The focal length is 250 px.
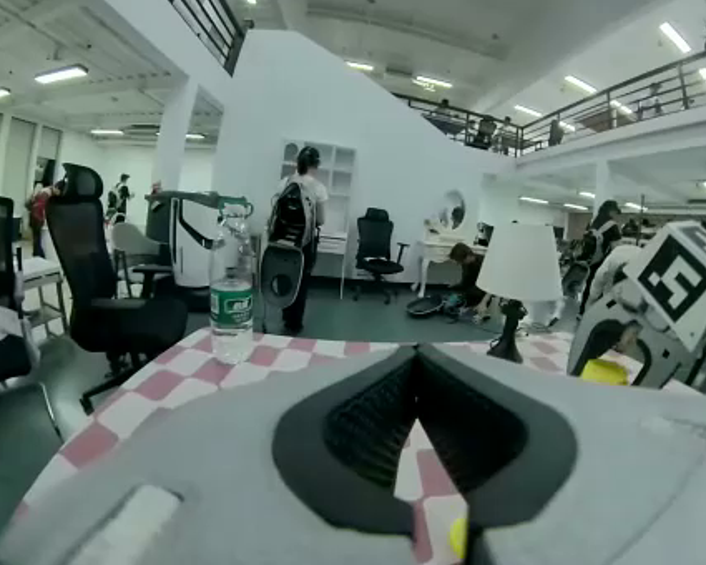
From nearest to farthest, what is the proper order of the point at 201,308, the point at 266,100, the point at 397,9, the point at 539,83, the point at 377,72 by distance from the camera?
the point at 201,308 → the point at 266,100 → the point at 397,9 → the point at 539,83 → the point at 377,72

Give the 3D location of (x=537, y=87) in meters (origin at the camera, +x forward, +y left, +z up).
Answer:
(4.401, -5.021, 5.374)

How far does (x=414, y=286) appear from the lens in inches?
145.23

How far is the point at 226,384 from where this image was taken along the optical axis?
485mm

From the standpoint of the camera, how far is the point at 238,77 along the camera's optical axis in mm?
2857

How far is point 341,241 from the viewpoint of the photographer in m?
2.87

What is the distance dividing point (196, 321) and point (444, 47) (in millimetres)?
7745

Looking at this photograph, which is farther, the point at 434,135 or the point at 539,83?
the point at 539,83

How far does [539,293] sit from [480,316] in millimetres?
2683

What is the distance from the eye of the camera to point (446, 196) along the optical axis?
3.42 meters

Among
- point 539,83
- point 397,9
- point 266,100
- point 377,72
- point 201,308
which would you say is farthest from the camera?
point 377,72

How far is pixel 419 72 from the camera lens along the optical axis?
19.293 ft

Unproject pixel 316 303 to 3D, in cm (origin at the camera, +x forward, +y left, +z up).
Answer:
(301.1, 41.9, -24.0)

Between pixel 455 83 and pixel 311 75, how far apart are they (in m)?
5.93

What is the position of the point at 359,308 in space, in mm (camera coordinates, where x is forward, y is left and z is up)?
(2977, -72, -297)

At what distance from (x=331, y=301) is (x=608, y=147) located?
4612 mm

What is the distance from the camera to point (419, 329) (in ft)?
8.24

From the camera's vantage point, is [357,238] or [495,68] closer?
[357,238]

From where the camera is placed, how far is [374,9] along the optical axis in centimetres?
375.1

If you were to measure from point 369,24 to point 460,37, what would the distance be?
2399mm

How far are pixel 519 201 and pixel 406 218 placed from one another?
16.072 ft

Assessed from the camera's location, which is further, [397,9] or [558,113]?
[397,9]

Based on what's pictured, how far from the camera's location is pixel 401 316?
2808 mm
